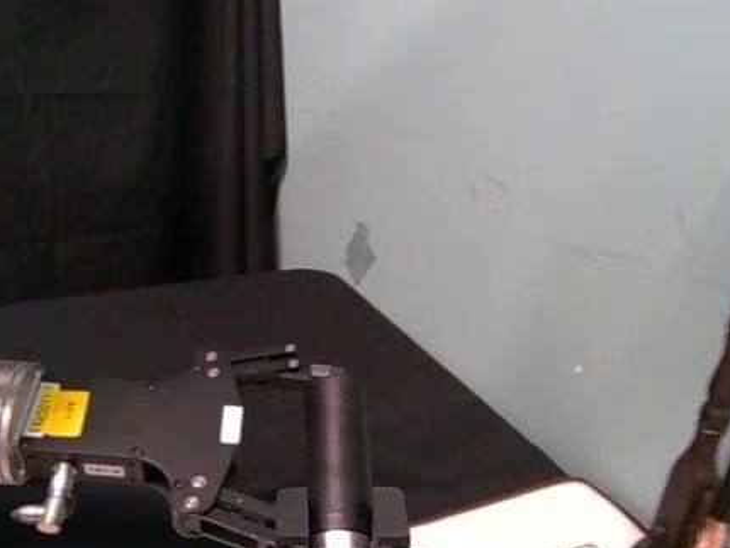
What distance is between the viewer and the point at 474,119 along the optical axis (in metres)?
0.564

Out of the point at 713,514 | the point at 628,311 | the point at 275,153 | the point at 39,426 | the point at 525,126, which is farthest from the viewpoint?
the point at 275,153

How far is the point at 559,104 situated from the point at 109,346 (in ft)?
1.472

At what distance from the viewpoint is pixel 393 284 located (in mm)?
710

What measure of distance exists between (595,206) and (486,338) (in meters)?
0.163

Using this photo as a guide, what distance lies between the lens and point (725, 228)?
0.382m

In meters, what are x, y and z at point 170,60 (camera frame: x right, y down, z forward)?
(-0.254, -0.279, 0.861)

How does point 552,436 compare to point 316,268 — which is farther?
point 316,268

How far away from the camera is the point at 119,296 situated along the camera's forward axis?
72.5 cm

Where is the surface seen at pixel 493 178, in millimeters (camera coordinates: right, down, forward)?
(102, -76, 550)

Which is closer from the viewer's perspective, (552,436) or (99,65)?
(552,436)

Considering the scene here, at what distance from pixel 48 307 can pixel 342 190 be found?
356mm

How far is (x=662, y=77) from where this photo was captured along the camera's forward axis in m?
0.408

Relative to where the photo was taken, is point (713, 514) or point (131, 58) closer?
point (713, 514)

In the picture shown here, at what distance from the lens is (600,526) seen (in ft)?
1.457

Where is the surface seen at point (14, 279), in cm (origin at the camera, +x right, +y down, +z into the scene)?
(-44.4, 0.6, 81.1)

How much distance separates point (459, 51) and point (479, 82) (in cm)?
3.8

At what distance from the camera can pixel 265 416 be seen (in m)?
0.535

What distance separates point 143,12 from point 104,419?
675mm

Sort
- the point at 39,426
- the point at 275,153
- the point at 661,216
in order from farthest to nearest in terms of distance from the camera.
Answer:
the point at 275,153 > the point at 661,216 > the point at 39,426

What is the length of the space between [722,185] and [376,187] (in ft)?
1.277

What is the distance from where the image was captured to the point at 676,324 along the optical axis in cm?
41.6

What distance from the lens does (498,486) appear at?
477 millimetres
